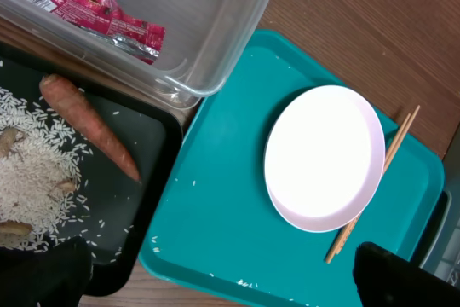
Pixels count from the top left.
which direction should the robot hand go, and how much, to face the carrot at <64, 97> straight on
Answer: 0.138 m to the left and 0.011 m up
Advance the TCP 0.37 m along its approach direction: would it remain short of the carrot at <64, 97>? Reply YES or NO.
Answer: NO
hand lined up w/ the black tray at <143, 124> to within 0.047 m? Reply YES or NO.
Answer: NO
